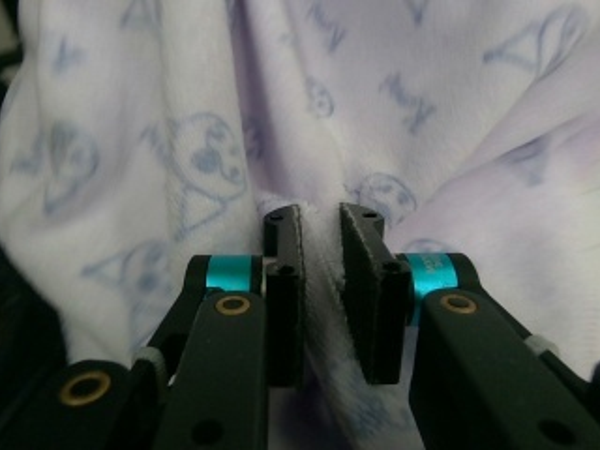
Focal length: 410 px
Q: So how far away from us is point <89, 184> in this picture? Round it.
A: approximately 0.13 m
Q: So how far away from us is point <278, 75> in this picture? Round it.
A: approximately 0.13 m
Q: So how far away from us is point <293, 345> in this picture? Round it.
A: approximately 0.08 m
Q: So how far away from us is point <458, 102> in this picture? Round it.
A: approximately 0.13 m
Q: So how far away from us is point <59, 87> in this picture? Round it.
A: approximately 0.13 m
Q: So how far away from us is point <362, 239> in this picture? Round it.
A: approximately 0.09 m
